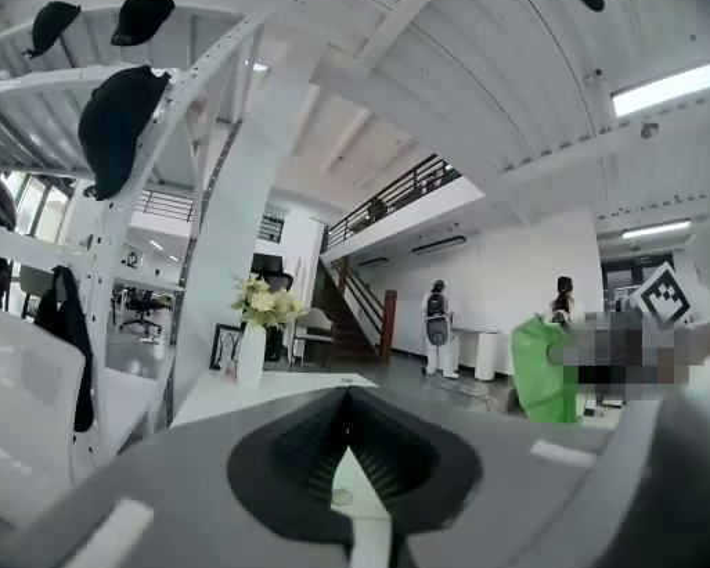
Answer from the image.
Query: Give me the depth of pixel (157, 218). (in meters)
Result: Around 3.51 m.
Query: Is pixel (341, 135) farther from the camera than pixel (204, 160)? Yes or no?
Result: Yes.
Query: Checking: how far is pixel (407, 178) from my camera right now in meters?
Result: Around 4.01 m.
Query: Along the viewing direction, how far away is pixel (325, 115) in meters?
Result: Around 4.27 m.
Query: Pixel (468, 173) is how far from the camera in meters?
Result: Around 1.96 m.
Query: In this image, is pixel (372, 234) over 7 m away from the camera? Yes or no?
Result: No.
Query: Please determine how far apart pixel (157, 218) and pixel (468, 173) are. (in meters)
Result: Around 5.90 m.
